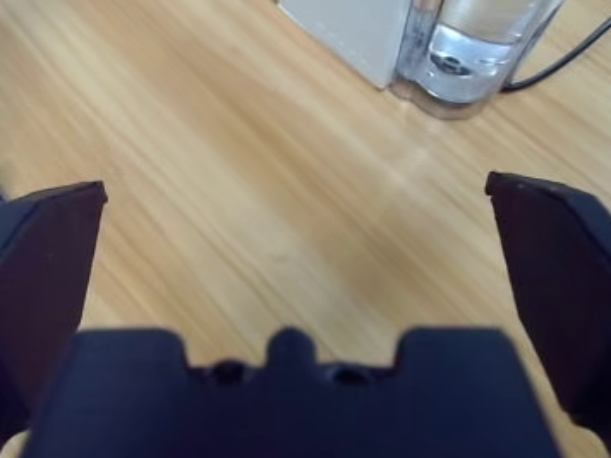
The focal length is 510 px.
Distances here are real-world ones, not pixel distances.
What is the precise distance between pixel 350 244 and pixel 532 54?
0.221m

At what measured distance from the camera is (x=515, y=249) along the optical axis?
0.362 feet

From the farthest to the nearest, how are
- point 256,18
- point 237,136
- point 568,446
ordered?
point 256,18
point 237,136
point 568,446

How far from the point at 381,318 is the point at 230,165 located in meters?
0.157

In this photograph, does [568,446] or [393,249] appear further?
[393,249]

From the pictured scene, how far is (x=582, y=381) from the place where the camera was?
8.5cm

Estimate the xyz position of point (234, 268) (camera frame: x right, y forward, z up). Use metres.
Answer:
(-0.050, 0.358, -0.028)

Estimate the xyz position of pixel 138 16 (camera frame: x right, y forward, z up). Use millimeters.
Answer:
(-145, 430, 184)

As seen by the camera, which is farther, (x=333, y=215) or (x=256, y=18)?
(x=256, y=18)

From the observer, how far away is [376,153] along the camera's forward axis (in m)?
0.387

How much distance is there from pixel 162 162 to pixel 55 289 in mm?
304

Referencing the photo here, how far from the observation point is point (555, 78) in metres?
0.407

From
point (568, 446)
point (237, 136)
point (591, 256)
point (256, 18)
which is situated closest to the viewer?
point (591, 256)

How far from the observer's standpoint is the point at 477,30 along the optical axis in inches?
12.03

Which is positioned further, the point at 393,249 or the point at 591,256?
the point at 393,249

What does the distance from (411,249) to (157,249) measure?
7.11 inches

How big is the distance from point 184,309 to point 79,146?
156 mm

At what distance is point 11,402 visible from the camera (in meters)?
0.081

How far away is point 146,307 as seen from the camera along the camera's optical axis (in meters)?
0.349

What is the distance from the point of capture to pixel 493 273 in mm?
357

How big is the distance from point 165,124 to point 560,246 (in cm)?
35.1

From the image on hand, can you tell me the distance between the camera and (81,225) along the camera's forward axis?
10.7 centimetres

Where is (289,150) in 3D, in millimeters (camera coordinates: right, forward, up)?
(-13, 388, 61)
